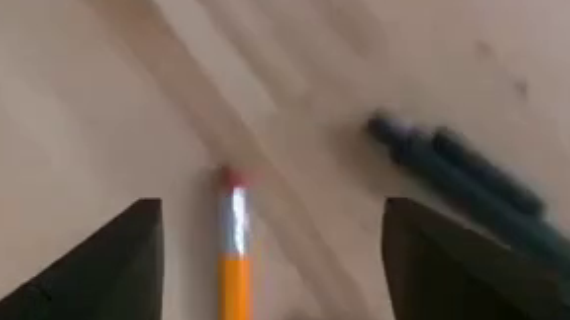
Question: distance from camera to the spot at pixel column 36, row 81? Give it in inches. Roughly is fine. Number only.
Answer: 6

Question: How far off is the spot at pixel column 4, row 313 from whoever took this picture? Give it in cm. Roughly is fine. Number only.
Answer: 6

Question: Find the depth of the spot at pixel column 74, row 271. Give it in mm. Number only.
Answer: 76

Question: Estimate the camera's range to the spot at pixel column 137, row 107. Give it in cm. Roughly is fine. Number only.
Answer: 15

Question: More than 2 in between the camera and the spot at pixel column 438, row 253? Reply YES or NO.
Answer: YES.

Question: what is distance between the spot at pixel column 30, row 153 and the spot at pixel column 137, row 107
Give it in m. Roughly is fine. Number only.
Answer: 0.03

